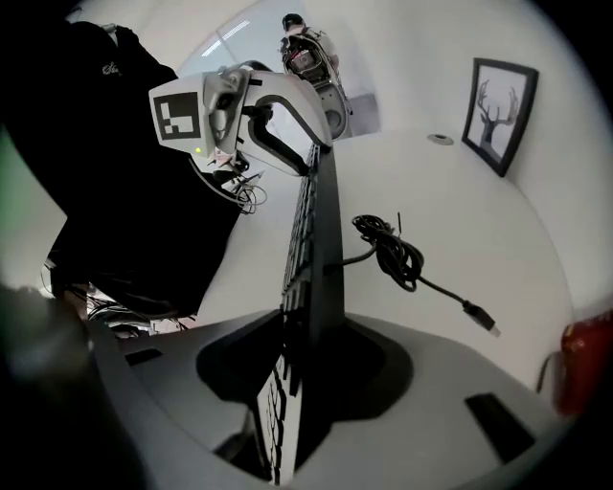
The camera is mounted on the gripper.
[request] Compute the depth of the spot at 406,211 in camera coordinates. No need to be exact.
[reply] approx. 0.17 m
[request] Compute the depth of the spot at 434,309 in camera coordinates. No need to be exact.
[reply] approx. 0.11 m
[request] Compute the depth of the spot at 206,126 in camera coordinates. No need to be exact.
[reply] approx. 0.11 m
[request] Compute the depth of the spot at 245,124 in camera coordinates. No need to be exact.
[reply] approx. 0.12 m
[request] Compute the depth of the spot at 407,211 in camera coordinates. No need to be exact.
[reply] approx. 0.17 m
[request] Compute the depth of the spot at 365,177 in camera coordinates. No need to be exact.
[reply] approx. 0.24 m
